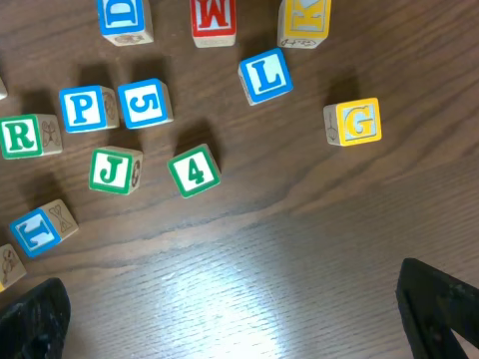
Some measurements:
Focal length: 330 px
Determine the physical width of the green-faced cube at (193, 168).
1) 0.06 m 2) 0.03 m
2) 0.03 m

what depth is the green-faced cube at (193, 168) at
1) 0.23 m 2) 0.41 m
1) 0.23 m

